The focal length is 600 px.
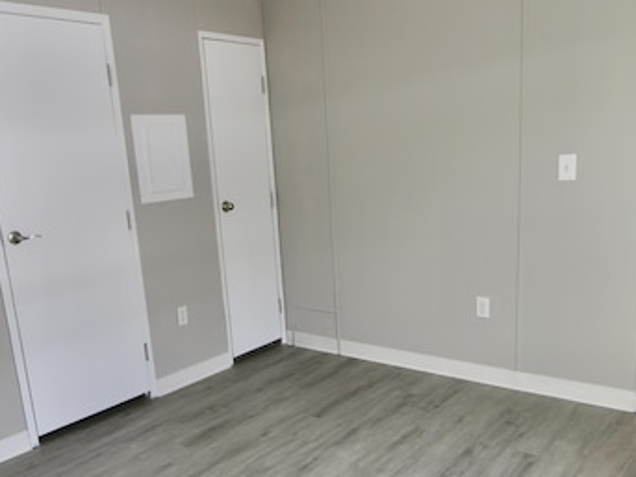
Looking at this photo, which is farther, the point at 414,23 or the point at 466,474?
the point at 414,23

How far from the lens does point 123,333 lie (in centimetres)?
334

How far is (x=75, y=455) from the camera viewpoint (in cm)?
285

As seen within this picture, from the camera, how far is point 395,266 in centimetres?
386

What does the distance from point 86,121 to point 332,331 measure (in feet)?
6.95

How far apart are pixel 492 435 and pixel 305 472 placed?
0.95 m

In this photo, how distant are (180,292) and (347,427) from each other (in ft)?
4.48

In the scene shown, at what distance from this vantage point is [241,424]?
10.3 feet

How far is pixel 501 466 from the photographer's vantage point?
2.59 meters

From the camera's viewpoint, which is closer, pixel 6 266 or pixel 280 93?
pixel 6 266

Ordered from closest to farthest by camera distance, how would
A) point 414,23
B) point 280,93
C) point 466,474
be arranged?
point 466,474
point 414,23
point 280,93

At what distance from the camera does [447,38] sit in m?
3.49

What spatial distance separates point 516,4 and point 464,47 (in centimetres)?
31

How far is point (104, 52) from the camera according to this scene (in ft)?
10.7

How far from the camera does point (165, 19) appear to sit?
3.60m

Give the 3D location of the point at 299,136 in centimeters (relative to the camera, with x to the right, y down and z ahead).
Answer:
(-14, -67, 421)

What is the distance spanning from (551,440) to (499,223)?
119 cm

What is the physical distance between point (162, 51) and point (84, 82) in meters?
0.58

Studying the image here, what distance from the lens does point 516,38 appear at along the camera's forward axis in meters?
3.27

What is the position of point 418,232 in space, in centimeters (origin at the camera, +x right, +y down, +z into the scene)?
(60, -2, 374)

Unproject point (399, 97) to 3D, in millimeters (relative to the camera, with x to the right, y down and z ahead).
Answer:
(467, -807, 3713)

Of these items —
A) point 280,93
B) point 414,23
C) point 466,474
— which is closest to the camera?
point 466,474

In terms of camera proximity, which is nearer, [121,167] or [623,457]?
[623,457]
